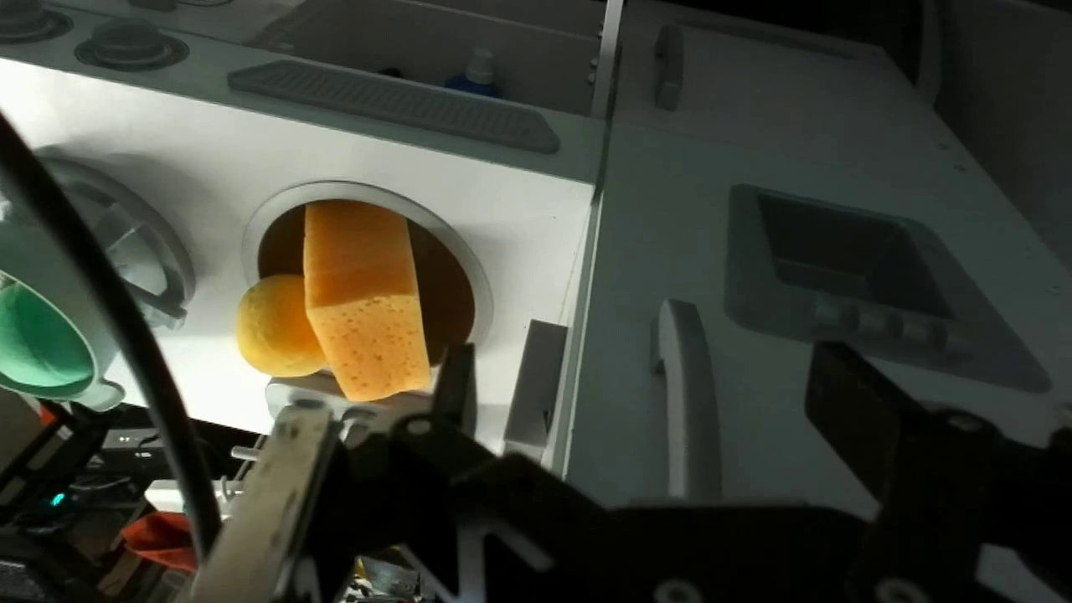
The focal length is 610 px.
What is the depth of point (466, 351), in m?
0.149
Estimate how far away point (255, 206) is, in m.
0.365
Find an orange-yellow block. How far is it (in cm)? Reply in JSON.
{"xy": [363, 300], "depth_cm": 32.4}
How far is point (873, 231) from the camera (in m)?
0.348
